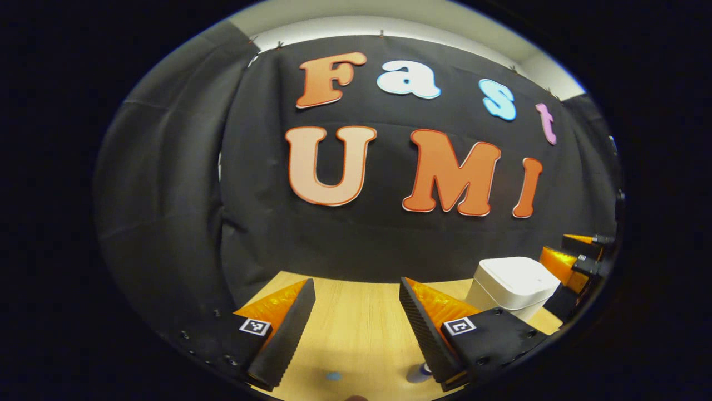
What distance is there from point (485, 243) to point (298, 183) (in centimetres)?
71.0

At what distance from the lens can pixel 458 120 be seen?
432 millimetres

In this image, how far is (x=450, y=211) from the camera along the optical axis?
1.676 ft

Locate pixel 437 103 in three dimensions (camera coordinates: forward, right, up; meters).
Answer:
(0.425, 0.254, 0.353)

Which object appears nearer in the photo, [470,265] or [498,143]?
[498,143]

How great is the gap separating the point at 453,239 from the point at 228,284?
86.8 centimetres

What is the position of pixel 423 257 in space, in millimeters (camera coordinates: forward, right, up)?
(556, 233, -207)

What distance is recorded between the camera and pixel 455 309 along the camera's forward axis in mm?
74

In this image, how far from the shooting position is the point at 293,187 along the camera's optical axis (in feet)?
1.747

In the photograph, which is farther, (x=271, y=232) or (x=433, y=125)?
(x=271, y=232)

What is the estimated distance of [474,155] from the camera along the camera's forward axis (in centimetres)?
45.5

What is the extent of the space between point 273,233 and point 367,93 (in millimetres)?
601

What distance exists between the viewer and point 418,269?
0.570 m

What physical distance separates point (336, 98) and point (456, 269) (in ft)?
2.603

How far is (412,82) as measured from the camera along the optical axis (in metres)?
0.414

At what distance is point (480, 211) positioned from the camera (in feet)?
1.640

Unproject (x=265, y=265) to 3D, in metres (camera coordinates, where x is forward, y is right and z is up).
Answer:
(0.579, -0.340, -0.267)

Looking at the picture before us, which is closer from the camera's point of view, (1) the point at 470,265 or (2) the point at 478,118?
(2) the point at 478,118

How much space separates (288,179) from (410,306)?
53.2cm

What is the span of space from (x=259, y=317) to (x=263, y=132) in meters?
0.597

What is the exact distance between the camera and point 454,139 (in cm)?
45.0
